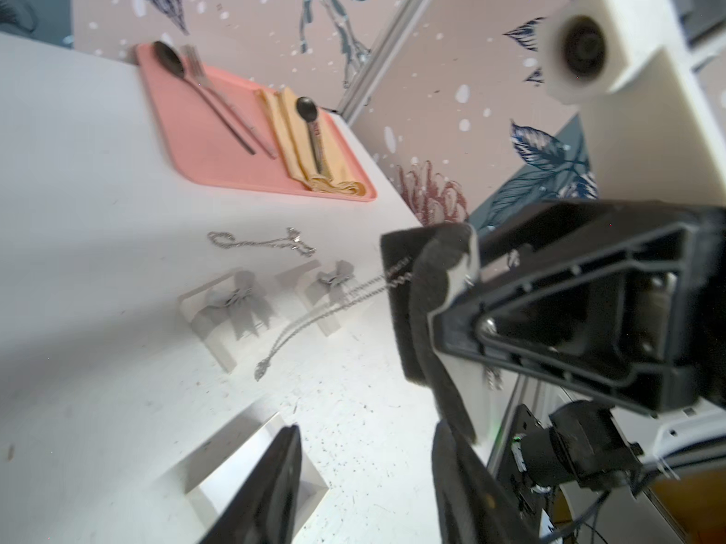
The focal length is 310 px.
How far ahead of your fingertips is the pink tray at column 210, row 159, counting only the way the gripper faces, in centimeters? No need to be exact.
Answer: 38
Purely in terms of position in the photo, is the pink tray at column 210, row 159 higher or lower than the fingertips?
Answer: higher
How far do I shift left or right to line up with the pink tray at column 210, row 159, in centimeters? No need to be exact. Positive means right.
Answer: -21
